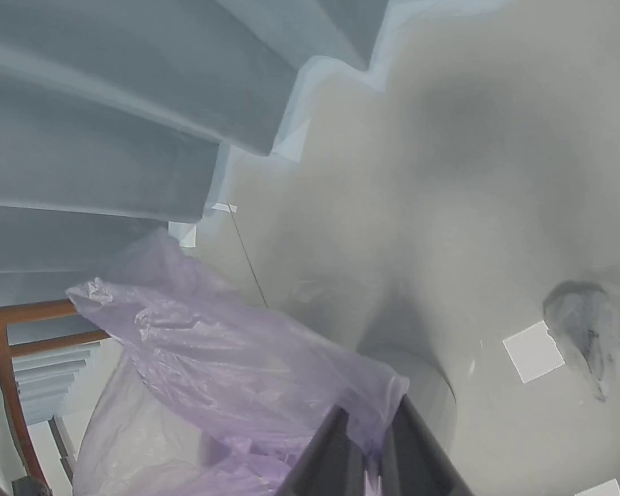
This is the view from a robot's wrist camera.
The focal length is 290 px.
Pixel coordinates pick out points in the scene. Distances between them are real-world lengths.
Q1. What's the distance between pixel (481,458) and pixel (217,245)?
A1. Roughly 0.566 m.

Q2. Estimate the depth separation of pixel (217,245) relative to pixel (390,252).
A2. It's 0.195 m deeper.

Q3. farther from camera: pixel (444,366) than pixel (510,122)?
A3. Yes.

Q4. Which lies at the greater depth: pixel (590,424) or pixel (138,198)?
A4. Pixel (138,198) is the farther one.

Q5. Pixel (481,458) is how far from the camera?
A5. Somewhere near 0.300 m.

